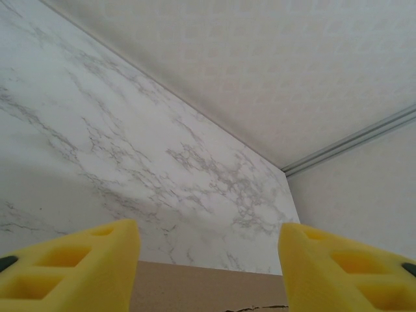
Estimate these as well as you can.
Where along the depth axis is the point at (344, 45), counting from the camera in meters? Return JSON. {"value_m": 0.541}
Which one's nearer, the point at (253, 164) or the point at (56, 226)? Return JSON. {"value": "point at (56, 226)"}
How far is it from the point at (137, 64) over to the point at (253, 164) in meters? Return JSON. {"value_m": 0.407}
